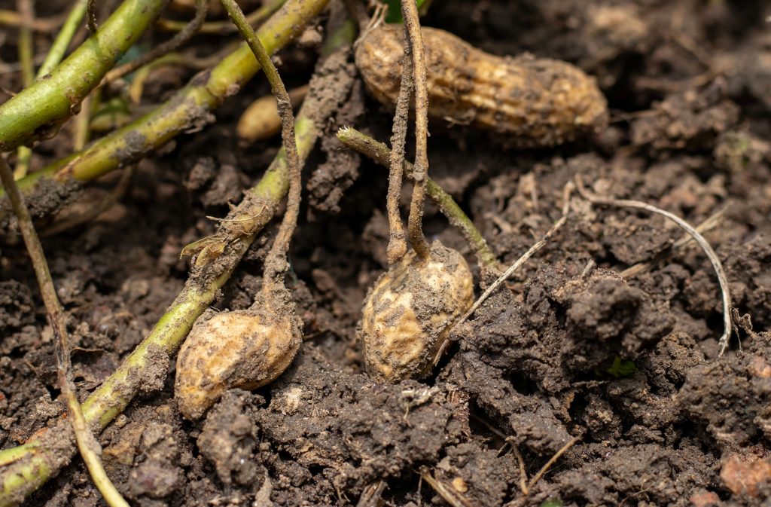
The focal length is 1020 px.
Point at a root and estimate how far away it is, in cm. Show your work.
Location: (397, 162)
Edges: (390, 264), (407, 44)
Apparent span = √((407 - 390)² + (264 - 44)²) = 221 px
Real span ≈ 3.1 cm
Distance = focal length × real span / apparent span = 1020 × 3.1 / 221 = 14.3 cm
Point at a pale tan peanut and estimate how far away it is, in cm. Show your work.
Location: (489, 87)
Edges: (355, 55), (605, 117)
Apparent span = √((605 - 355)² + (117 - 55)²) = 258 px
Real span ≈ 4.2 cm
Distance = focal length × real span / apparent span = 1020 × 4.2 / 258 = 16.6 cm
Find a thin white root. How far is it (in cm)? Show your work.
Location: (693, 234)
Edges: (577, 175), (740, 343)
Apparent span = √((740 - 577)² + (343 - 175)²) = 234 px
Real span ≈ 3.5 cm
Distance = focal length × real span / apparent span = 1020 × 3.5 / 234 = 15.3 cm
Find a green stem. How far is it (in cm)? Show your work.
Location: (431, 192)
Edges: (345, 127), (500, 267)
Apparent span = √((500 - 345)² + (267 - 127)²) = 209 px
Real span ≈ 3.1 cm
Distance = focal length × real span / apparent span = 1020 × 3.1 / 209 = 15.1 cm
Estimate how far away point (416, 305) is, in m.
0.142
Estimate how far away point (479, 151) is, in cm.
17.0
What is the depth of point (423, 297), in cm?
14.2
